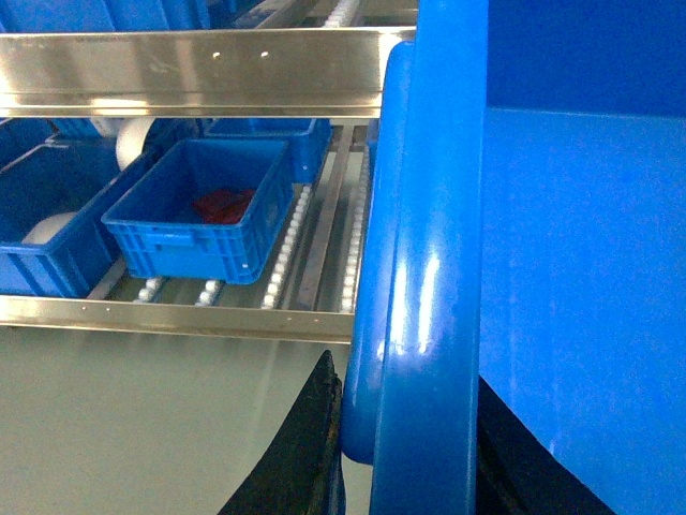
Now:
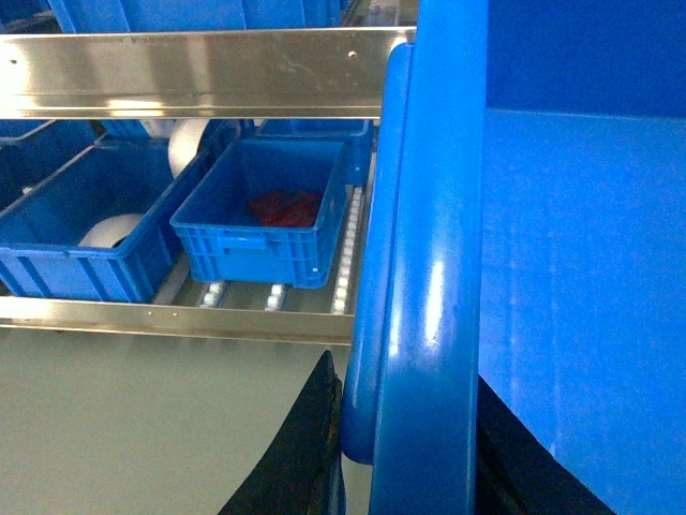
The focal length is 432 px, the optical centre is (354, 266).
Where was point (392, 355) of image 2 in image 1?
moved
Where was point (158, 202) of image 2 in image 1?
[93, 199]
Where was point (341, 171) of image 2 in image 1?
[283, 169]
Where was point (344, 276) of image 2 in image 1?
[278, 272]
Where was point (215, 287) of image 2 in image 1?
[152, 282]
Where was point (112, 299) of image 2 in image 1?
[46, 295]
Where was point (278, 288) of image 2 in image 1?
[211, 283]
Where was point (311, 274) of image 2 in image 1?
[241, 270]
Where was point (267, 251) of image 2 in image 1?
[196, 247]
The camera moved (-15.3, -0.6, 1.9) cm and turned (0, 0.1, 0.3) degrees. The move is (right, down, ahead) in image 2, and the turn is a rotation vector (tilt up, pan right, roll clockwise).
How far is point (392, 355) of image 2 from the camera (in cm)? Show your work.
Same point in image 1: it moved, so can't triangulate
Depth by eye: about 7.1 cm
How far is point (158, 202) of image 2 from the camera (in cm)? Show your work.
Same point in image 1: (93, 199)
Lens distortion: small
With the camera's turn undone = (93, 199) rotated by (0, -0.1, -0.3) degrees = (92, 200)
Parallax in x = 92 - 158 = -66 px
Pixels from centre = 92 - 354 = -262 px
Depth = (focal length * move right - pixels from centre * move ahead) / parallax = (432 * (-15.3) - (-262) * 1.9) / (-66) = (-6609.6 - (-497.8)) / (-66) = -6111.8 / (-66) = 92.6 cm
